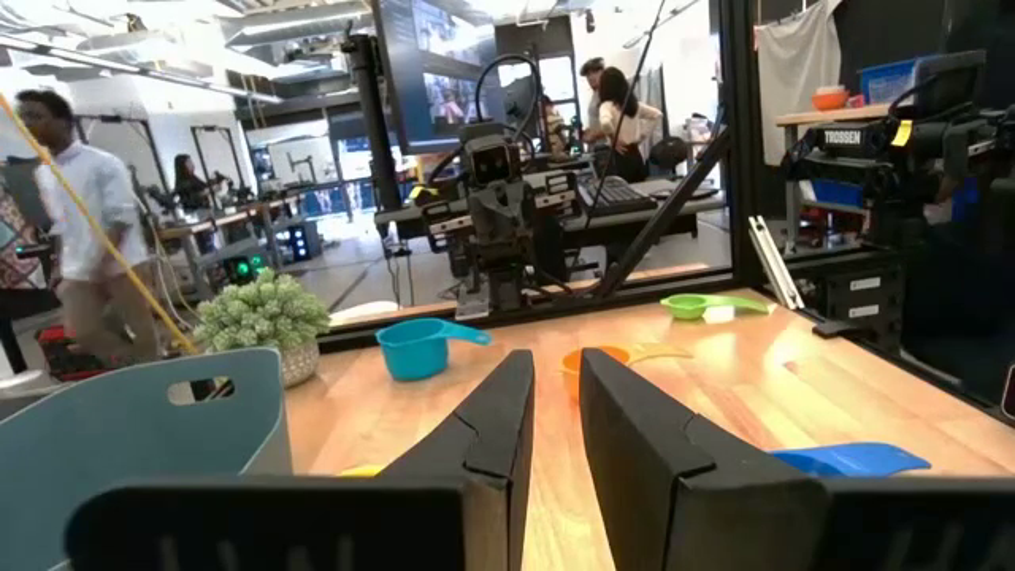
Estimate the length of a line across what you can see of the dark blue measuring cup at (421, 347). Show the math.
Actual size ≈ 11.2 cm
Edges: (386, 360), (474, 329)
Size in the image = sqrt((474 - 386)^2 + (360 - 329)^2) = 93 px
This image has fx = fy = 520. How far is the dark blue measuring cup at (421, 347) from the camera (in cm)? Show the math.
Distance = focal length * actual size / size in the image = 520 * 11.2 / 93 = 62.6 cm
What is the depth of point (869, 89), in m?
1.985
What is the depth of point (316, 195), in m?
4.747
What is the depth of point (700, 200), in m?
0.874
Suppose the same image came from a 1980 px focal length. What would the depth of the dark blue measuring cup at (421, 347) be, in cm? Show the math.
Distance = focal length * actual size / size in the image = 1980 * 11.2 / 93 = 238.5 cm
